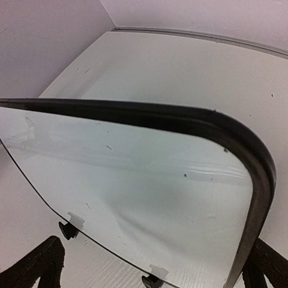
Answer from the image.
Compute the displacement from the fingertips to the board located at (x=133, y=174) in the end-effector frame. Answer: Left by 0.9cm / up by 4.4cm / forward by 0.2cm.
